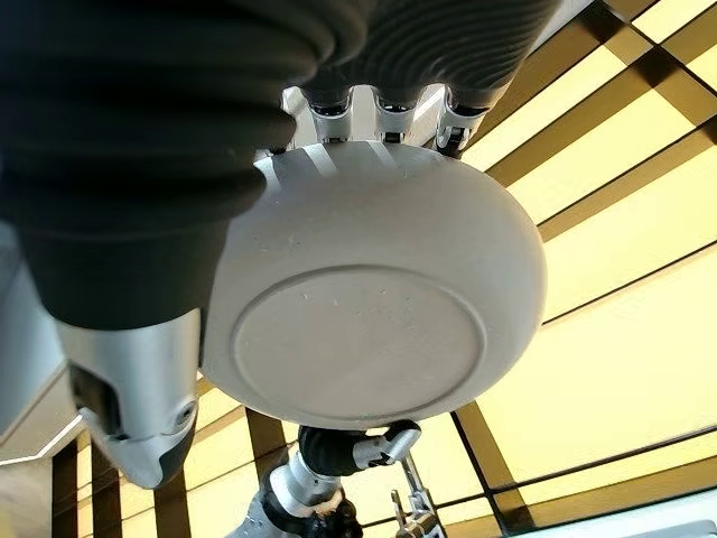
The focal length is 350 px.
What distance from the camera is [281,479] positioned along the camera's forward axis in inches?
14.62

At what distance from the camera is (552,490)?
3.388ft

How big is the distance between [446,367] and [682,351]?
1113 millimetres

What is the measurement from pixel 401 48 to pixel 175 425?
107 mm

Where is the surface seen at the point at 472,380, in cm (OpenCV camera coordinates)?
(8.3, 6.0, 22.4)

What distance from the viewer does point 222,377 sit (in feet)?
0.686

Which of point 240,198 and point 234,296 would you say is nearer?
point 240,198

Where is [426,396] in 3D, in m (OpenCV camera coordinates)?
(0.057, 0.075, 0.240)

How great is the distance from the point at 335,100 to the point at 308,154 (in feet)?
0.128

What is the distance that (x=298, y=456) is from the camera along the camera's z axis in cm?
34.7

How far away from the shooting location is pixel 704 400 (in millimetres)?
907

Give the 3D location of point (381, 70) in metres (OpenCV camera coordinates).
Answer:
(0.010, -0.053, 0.086)

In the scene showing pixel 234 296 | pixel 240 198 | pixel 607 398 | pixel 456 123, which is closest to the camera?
pixel 240 198

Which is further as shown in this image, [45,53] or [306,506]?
[306,506]

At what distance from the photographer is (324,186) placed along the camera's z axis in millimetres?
149

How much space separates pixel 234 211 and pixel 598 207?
1279mm

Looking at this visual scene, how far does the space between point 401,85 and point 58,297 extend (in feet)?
0.297

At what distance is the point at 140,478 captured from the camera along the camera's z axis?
105 millimetres

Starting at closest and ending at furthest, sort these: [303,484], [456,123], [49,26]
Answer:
[49,26] → [456,123] → [303,484]

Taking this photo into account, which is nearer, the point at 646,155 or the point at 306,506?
the point at 306,506

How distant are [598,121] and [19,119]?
1.402 m

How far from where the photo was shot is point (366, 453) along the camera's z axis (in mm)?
285

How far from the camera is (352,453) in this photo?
0.296 meters
